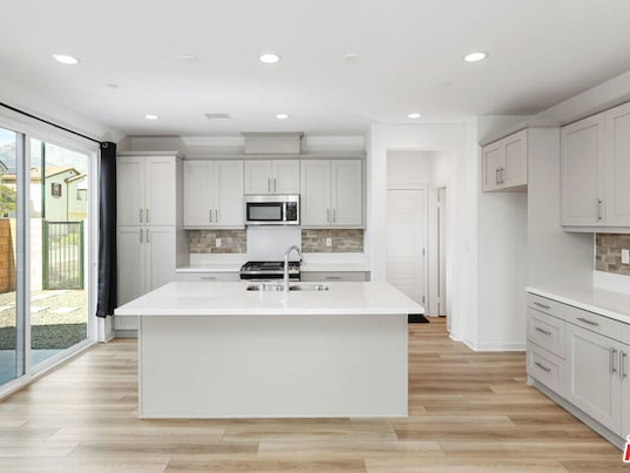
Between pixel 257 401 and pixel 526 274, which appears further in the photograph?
pixel 526 274

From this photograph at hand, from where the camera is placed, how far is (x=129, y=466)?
8.23ft

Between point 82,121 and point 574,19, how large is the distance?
446cm

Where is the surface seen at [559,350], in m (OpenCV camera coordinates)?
(1.79, 0.84, 3.36)

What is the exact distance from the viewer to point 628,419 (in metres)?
2.64

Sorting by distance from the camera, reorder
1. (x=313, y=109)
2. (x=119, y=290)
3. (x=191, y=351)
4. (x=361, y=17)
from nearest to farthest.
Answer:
1. (x=361, y=17)
2. (x=191, y=351)
3. (x=313, y=109)
4. (x=119, y=290)

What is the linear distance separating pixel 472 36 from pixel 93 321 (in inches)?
190

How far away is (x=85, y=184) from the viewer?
5031 millimetres

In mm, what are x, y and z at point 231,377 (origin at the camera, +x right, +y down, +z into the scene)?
(-588, 991, 3144)

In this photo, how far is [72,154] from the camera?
473cm

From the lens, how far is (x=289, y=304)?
2902 mm

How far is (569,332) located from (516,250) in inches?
70.3

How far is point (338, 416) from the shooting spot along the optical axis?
3.16 meters

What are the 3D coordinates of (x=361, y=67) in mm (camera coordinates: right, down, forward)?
(344, -1245, 3319)

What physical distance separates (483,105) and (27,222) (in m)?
4.34

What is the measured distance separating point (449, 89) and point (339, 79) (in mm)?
1010

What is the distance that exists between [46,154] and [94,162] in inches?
34.2

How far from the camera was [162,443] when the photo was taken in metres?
2.80

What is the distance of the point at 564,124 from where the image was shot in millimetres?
3788

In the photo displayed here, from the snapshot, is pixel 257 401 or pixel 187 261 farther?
pixel 187 261

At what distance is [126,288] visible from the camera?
5358 mm

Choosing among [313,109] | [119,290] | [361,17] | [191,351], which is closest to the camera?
[361,17]

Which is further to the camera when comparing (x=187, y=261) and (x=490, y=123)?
(x=187, y=261)
